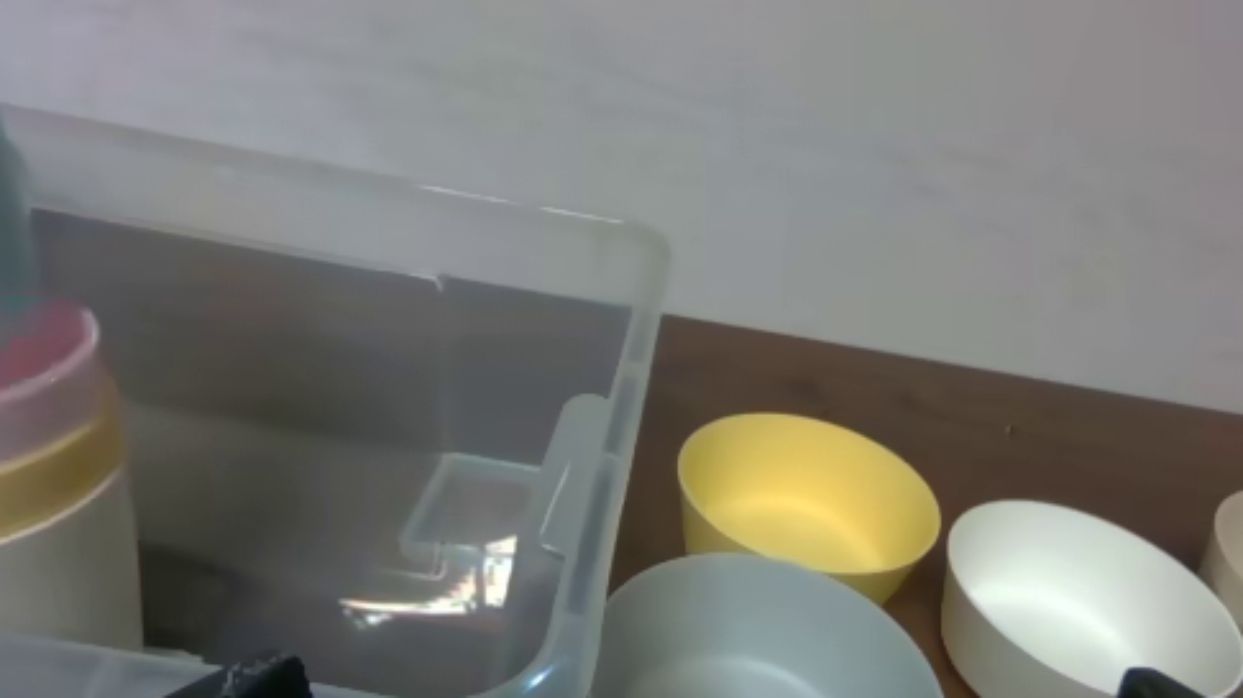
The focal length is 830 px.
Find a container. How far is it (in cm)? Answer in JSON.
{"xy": [1078, 607], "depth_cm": 38.4}
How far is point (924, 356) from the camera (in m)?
0.609
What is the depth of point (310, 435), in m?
0.390
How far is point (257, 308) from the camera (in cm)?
36.0
